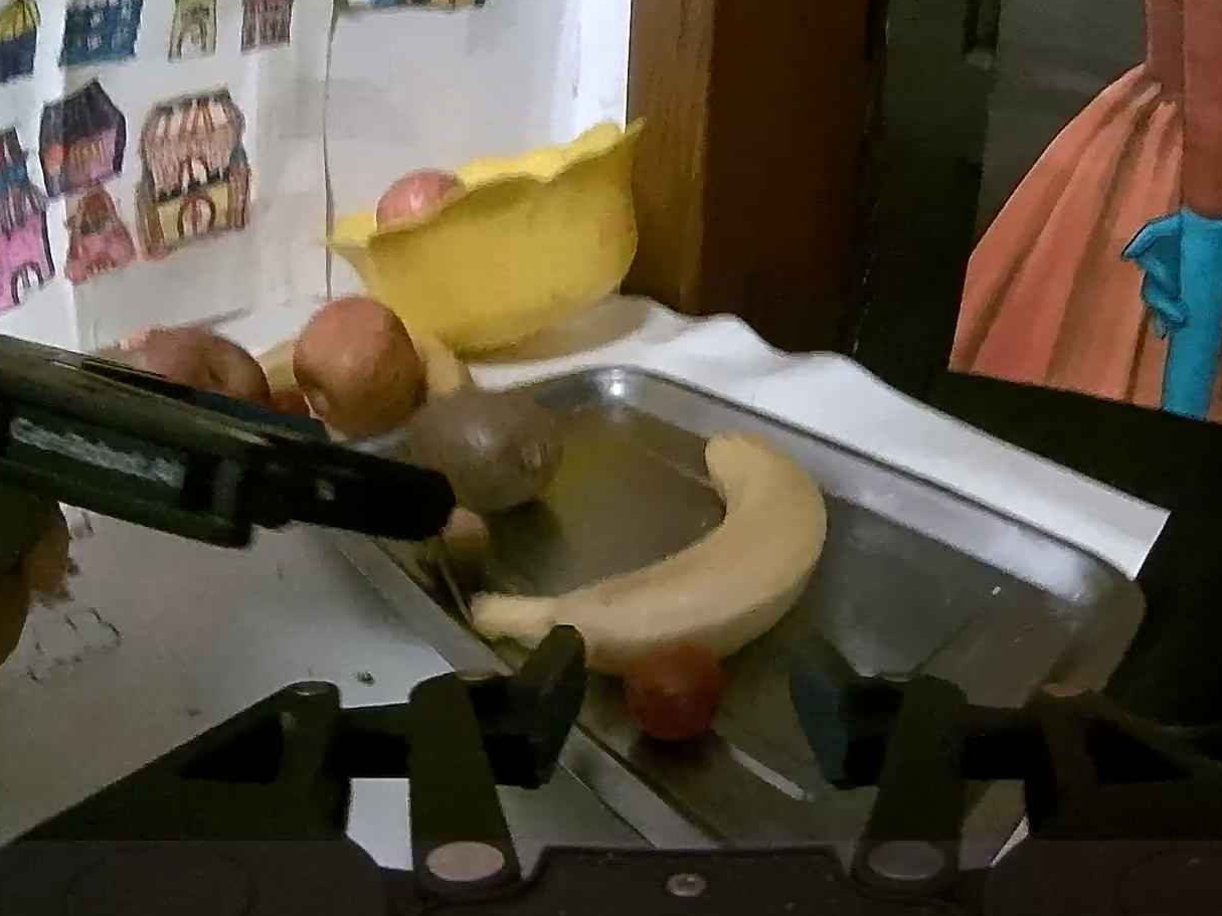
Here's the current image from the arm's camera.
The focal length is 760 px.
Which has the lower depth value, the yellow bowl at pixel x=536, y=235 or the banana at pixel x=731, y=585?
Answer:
The banana.
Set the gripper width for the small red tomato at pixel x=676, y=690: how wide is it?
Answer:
0.025 m.
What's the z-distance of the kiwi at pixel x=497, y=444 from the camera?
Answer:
0.275 m.
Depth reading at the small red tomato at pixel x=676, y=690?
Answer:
0.179 m.
